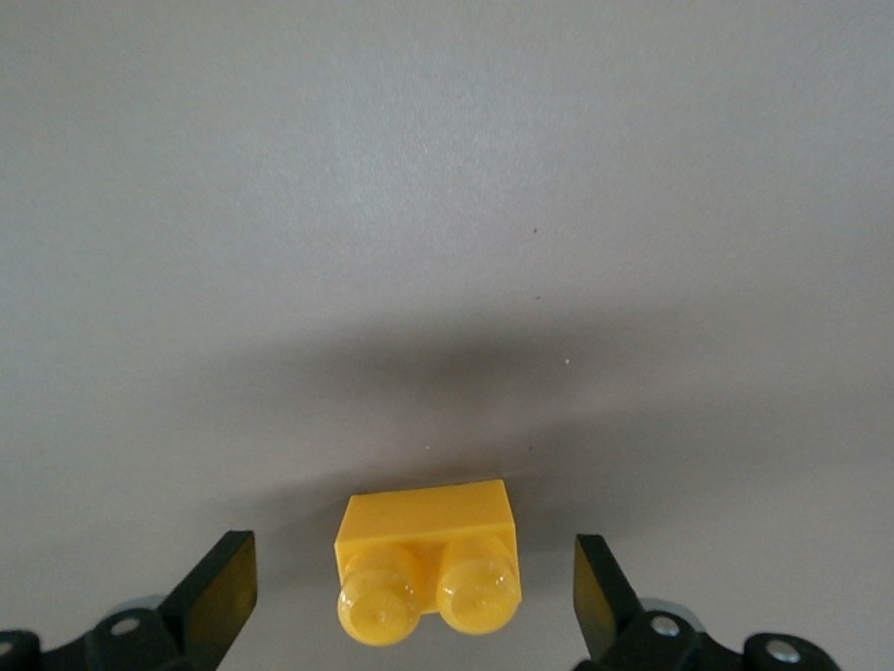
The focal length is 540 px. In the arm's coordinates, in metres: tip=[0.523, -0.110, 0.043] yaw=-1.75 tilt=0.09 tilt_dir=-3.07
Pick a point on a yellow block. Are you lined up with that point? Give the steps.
Yellow block: pixel (416, 551)
Going straight down, the gripper lands at: (422, 472)
Offset right in the image ≈ -0.002 m
Offset up in the image ≈ -0.014 m
Image right, in the arm's axes = (cos(yaw), sin(yaw)) = (cos(-1.75), sin(-1.75)) = (-0.178, -0.984)
Image up, in the arm's axes = (-sin(yaw), cos(yaw)) = (0.984, -0.178)
Move = offset right · image right + offset up · image up = -0.002 · (-0.178, -0.984) + (-0.014) · (0.984, -0.178) = (-0.013, 0.004) m
Target = tip + move = (0.523, -0.110) + (-0.013, 0.004) = (0.510, -0.106) m
Length of the move = √((-0.013)² + 0.004²) = 0.014 m
Lined up (within 0.02 m)? 0.014 < 0.02, so yes
